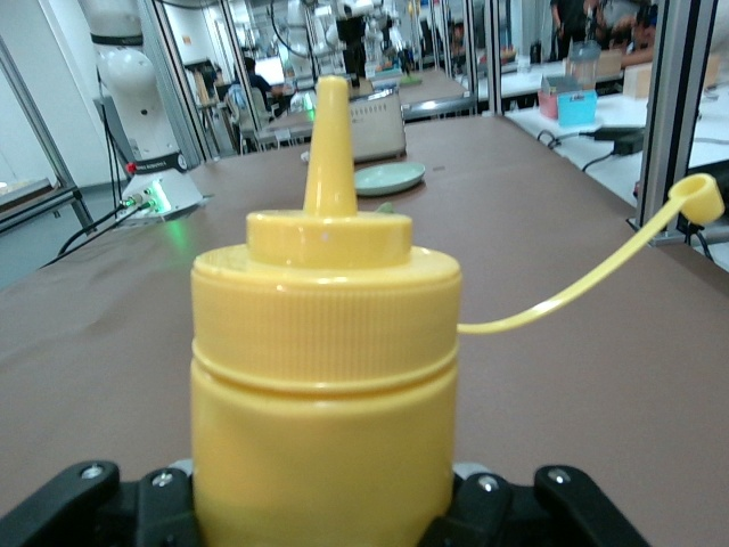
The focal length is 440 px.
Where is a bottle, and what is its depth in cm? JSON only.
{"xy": [325, 347], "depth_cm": 7.4}
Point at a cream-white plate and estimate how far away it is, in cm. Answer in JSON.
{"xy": [383, 179], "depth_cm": 104.4}
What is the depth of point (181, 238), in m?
0.963
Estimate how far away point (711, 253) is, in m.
0.558
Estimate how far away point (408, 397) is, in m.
0.080
